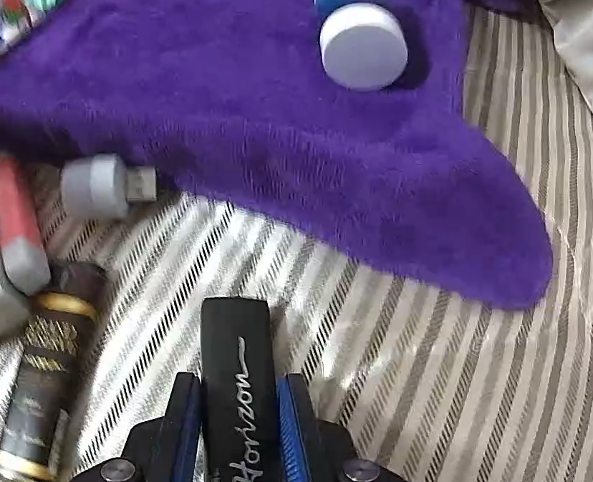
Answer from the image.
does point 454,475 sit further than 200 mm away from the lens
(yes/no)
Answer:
no
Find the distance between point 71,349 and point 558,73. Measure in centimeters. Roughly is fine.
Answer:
around 27 cm
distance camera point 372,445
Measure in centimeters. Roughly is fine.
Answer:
around 12 cm
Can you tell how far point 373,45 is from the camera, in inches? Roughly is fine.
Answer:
around 6 in
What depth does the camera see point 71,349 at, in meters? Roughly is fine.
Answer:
around 0.12 m
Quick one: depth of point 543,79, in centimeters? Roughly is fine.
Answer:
around 20 cm
